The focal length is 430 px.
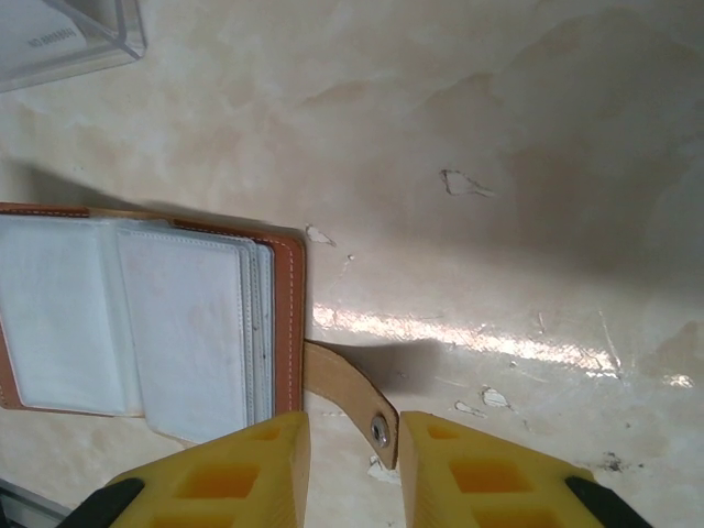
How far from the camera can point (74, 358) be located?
19.7cm

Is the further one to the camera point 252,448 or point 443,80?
point 443,80

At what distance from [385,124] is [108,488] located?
0.11 metres

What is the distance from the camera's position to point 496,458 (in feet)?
0.23

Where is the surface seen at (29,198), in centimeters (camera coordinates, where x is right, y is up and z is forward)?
(-15.5, 3.4, 20.6)

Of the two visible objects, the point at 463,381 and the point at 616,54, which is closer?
the point at 616,54

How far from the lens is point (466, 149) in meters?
0.13

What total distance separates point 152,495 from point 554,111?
12.4cm

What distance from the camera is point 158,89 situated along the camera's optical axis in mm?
160

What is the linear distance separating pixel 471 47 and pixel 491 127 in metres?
0.02

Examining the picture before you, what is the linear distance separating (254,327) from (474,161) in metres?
0.10

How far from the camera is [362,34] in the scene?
128 mm

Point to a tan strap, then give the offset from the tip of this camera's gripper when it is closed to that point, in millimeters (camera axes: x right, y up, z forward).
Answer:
[347,389], offset (-3, -10, 69)

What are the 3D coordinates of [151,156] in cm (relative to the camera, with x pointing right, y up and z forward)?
(-8.0, 4.5, 17.1)

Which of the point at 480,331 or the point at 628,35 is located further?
the point at 480,331

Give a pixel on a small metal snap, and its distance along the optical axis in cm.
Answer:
(380,430), 14.7 cm

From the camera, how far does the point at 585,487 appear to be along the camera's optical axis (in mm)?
60

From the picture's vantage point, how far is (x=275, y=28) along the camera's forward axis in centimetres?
13.7

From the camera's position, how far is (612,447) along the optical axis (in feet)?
0.44
